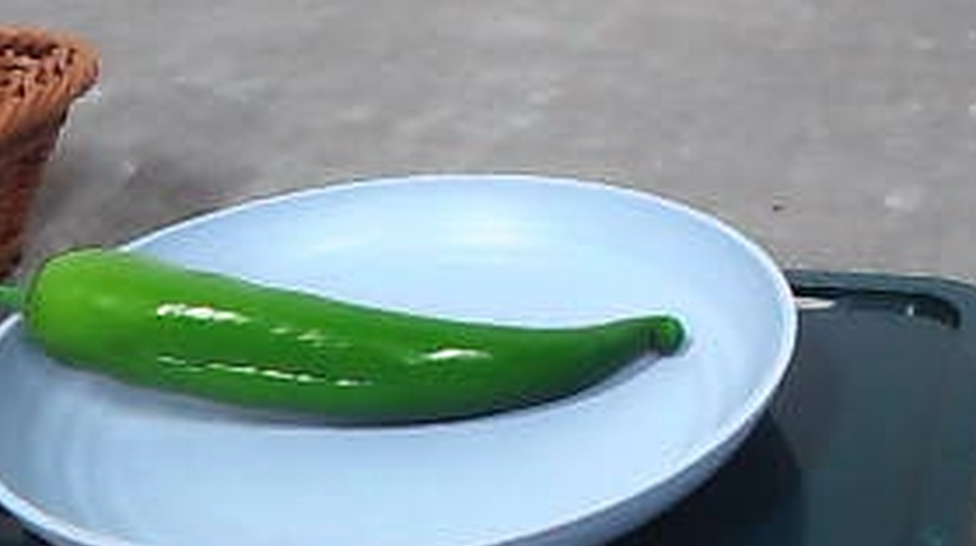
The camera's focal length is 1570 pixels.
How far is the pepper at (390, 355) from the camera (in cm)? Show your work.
True size ≈ 14.4 cm
Endpoints: (13, 310), (600, 380)
Apparent size = √((600 − 13)² + (380 − 310)²) = 591 px
Distance = focal length × true size / apparent size = 1570 × 14.4 / 591 = 38.3 cm
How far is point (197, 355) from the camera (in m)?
0.38
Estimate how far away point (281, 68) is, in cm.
65.0
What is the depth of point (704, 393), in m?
0.39
